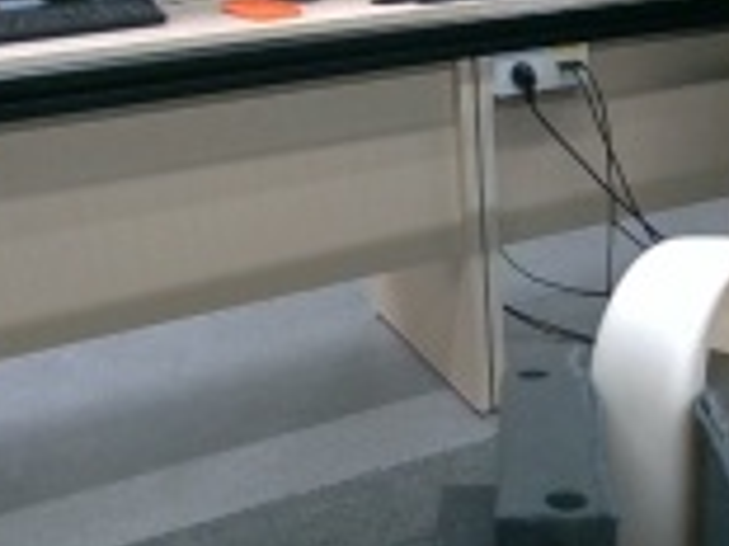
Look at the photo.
Can you tell if the point at column 529, row 294 is more than 100 centimetres away from the camera?
yes
distance camera the point at column 279, row 49
Use cm. Leave out the unit.
110
the point at column 566, row 101 or the point at column 284, row 355 nearer to camera
point at column 566, row 101
Does the point at column 44, row 440 fall at a range of less than 100 centimetres from the camera?
no
Which one is more distant from the lens: the point at column 406, row 87 or the point at column 105, row 440?
point at column 105, row 440
Distance from the point at column 105, row 440 to the point at column 284, row 355? Use cm. Leave out the unit.
42
What is the true 3D distance from the point at column 44, row 440 to the point at column 406, row 87? Use cm. Leave out the unit.
98
